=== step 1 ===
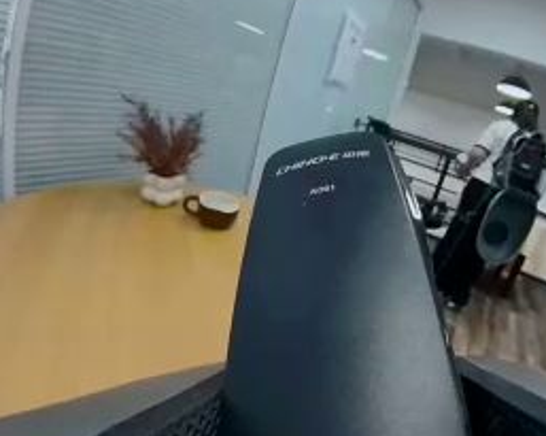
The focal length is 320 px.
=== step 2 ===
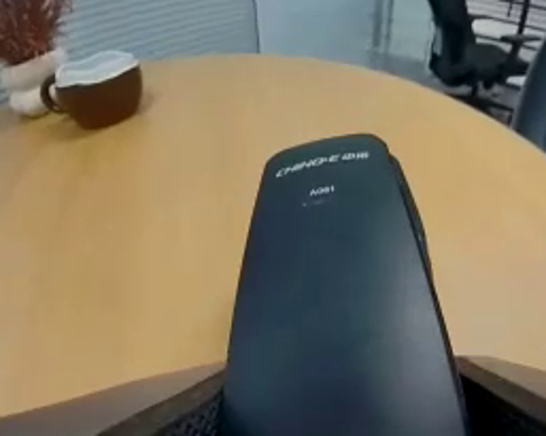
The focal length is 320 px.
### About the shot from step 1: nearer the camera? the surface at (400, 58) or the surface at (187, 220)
The surface at (187, 220)

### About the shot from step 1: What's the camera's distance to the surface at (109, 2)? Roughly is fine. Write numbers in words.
Seventy-eight centimetres

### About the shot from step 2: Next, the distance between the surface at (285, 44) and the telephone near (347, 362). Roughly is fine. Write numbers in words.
One hundred twenty-nine centimetres

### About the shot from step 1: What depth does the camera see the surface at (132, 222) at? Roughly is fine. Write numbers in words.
Seventy-two centimetres

